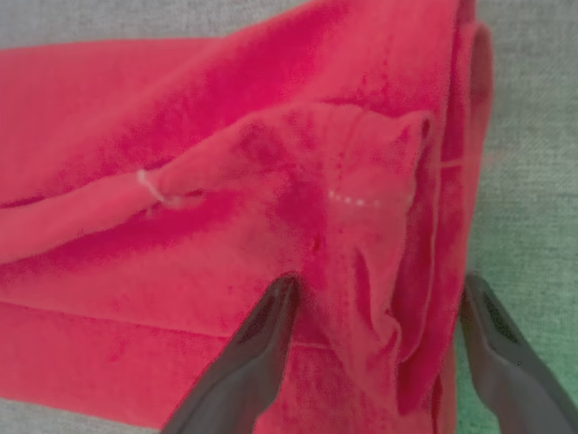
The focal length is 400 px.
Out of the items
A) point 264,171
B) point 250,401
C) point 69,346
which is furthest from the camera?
point 69,346

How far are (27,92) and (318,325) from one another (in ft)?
0.385

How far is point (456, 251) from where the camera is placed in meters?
0.084

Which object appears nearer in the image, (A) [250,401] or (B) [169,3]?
(A) [250,401]

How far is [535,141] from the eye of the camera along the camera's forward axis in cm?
8.2

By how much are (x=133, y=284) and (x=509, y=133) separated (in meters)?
0.110

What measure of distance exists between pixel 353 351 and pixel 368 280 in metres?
0.018

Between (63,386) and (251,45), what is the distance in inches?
4.96

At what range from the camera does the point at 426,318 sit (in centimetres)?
8.7

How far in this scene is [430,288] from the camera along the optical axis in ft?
0.280

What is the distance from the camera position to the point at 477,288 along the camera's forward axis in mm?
83

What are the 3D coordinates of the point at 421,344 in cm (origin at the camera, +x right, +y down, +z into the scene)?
(3.1, 2.9, 8.8)

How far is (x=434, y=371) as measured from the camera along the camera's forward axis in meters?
0.087

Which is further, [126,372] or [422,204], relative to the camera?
[126,372]

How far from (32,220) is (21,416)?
0.271ft

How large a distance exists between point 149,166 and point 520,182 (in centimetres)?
9.7

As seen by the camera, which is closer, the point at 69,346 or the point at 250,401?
the point at 250,401

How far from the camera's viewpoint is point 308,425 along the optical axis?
0.106 meters

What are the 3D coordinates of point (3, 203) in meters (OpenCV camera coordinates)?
(-0.090, -0.004, 0.145)

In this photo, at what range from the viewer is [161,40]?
12.2 cm

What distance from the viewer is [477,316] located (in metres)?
0.076

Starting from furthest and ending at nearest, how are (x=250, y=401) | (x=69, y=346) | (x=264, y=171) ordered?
(x=69, y=346)
(x=264, y=171)
(x=250, y=401)

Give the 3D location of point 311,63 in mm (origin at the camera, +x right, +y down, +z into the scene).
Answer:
(6, -37, 96)
